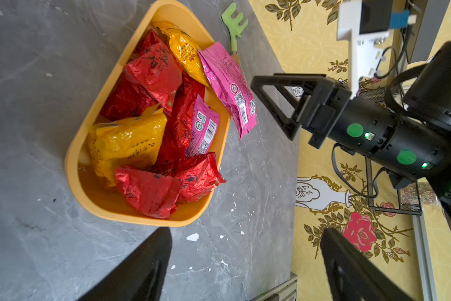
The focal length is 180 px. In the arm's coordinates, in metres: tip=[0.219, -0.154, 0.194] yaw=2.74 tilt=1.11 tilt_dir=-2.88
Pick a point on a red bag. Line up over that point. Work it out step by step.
Red bag: at (149, 190)
Spot straight below the gripper: (127, 205)
Offset right in the image: about 0.009 m
Offset up in the image: about 0.012 m
Image right, in the arm's axes = (cos(yaw), sin(yaw)) = (cos(2.74), sin(2.74)) = (-0.920, 0.391)
Image up, in the arm's axes = (-sin(yaw), cos(yaw)) = (-0.391, -0.920)
Move = offset right * image right + offset up * image up = 0.009 * (-0.920, 0.391) + 0.012 * (-0.391, -0.920) = (-0.013, -0.008) m
New position = tip + move = (0.219, -0.154) + (-0.013, -0.008) = (0.206, -0.162) m
Length of the move = sqrt((-0.013)^2 + (-0.008)^2) = 0.015 m
Already lined up (within 0.02 m)? 0.015 < 0.02, so yes
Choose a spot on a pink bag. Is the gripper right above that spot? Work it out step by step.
Pink bag: at (221, 69)
Spot straight below the gripper: (127, 205)
Offset right in the image: about 0.101 m
Offset up in the image: about 0.157 m
Image right, in the arm's axes = (cos(yaw), sin(yaw)) = (cos(2.74), sin(2.74)) = (-0.920, 0.391)
Image up, in the arm's axes = (-sin(yaw), cos(yaw)) = (-0.391, -0.920)
Move = offset right * image right + offset up * image up = 0.101 * (-0.920, 0.391) + 0.157 * (-0.391, -0.920) = (-0.154, -0.105) m
New position = tip + move = (0.219, -0.154) + (-0.154, -0.105) = (0.065, -0.259) m
Length of the move = sqrt((-0.154)^2 + (-0.105)^2) = 0.186 m
Lined up (within 0.02 m)? 0.186 >= 0.02, so no
